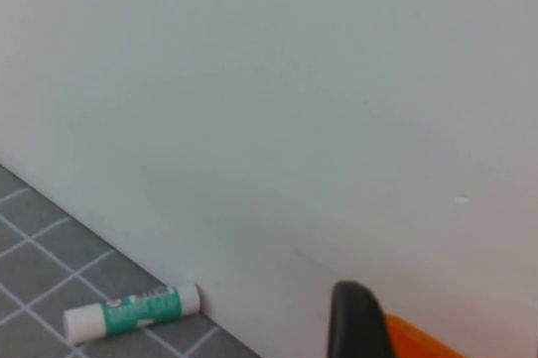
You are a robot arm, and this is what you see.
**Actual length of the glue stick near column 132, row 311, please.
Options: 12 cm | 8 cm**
8 cm

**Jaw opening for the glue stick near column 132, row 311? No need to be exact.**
2 cm

